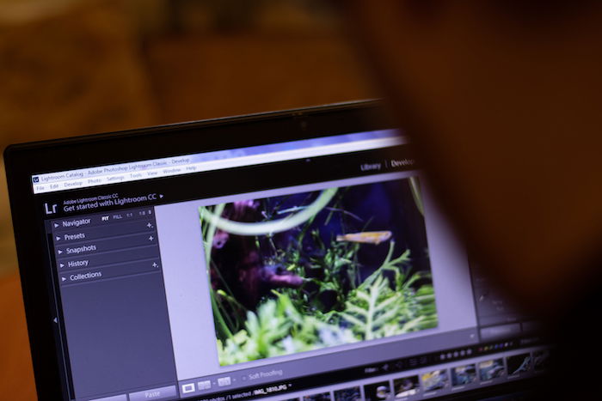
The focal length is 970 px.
The straight-line distance between point 177,318 and the photo of fish tank at 317,269 is 85 mm.
From the viewpoint of this photo, the photo of fish tank at 317,269 is 563 mm away.
Behind point 386,15, at a greater camera distance, sits point 90,271, by 247 mm.
Relative to the camera, point 177,318 sits at a depth of 546 mm.
